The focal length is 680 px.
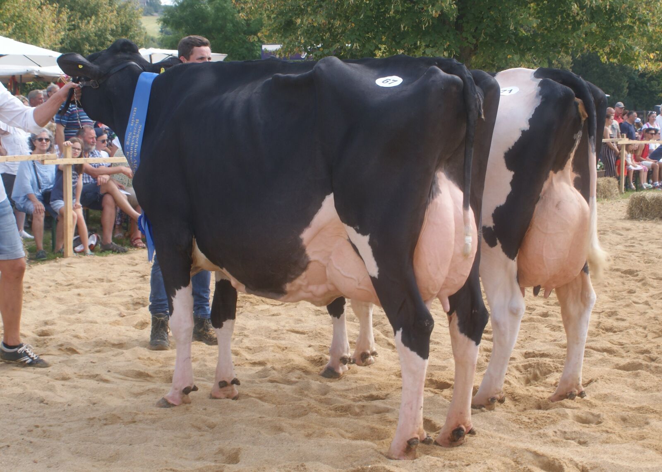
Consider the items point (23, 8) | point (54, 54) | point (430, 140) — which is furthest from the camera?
point (23, 8)

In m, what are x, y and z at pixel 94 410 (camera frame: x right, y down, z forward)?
(-1.47, 1.09, 4.22)

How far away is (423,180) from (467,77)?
1.80ft

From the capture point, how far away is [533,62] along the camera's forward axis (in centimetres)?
1362

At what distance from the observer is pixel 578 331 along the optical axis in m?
4.41

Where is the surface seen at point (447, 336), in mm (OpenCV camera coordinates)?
(1001, 859, 5820)

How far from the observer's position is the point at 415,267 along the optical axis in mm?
3348

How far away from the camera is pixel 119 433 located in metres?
3.82

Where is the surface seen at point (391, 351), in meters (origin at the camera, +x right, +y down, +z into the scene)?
(0.49, 0.93, 5.48)

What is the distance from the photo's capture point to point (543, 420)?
3.96 metres

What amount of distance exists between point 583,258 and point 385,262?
1613mm

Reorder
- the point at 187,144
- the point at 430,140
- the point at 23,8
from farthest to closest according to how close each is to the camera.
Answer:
the point at 23,8
the point at 187,144
the point at 430,140

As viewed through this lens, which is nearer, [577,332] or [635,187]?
[577,332]

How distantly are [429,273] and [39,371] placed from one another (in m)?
3.19

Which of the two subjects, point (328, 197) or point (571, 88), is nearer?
point (328, 197)

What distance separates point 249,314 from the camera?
21.4ft

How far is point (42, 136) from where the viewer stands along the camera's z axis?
9.39 meters

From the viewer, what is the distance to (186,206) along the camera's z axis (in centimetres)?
407

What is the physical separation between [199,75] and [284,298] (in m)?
1.54

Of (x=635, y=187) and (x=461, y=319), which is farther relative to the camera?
(x=635, y=187)

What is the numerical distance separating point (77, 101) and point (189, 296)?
168 centimetres

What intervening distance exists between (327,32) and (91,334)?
28.2 feet

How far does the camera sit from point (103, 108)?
4.70 meters
